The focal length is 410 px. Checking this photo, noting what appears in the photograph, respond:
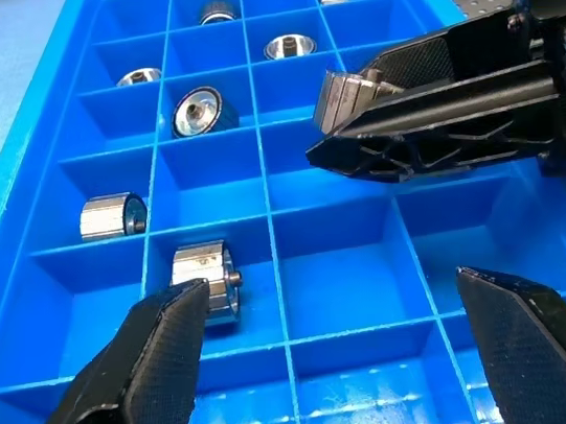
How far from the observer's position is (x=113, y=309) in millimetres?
182

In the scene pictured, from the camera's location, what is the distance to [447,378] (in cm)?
13.4

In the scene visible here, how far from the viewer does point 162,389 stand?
71 millimetres

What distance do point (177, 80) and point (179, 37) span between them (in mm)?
44

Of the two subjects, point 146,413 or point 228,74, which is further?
point 228,74

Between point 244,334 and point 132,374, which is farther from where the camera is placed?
point 244,334

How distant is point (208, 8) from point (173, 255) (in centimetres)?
18.2

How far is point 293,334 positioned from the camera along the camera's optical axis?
0.170 meters

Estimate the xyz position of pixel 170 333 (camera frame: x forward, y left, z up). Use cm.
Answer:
(7.6, 2.1, -2.3)

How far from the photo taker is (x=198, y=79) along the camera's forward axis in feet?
0.750

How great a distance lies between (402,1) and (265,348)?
0.214m

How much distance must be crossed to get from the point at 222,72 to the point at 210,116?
29 mm

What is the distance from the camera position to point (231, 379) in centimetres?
15.2

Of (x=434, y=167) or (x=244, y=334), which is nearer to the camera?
(x=434, y=167)

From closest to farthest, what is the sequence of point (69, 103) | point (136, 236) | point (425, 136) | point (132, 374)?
1. point (132, 374)
2. point (425, 136)
3. point (136, 236)
4. point (69, 103)

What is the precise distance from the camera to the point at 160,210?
0.617 ft

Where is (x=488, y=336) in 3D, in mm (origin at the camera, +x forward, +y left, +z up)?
(88, -45, -28)

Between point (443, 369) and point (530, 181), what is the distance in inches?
3.09

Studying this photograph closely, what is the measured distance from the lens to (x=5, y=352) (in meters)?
0.136

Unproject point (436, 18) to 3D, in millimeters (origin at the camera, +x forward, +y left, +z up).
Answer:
(212, -79, 100)

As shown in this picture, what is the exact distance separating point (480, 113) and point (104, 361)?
0.376 feet

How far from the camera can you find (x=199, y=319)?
0.308 ft

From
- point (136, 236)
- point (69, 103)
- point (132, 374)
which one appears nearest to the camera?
point (132, 374)
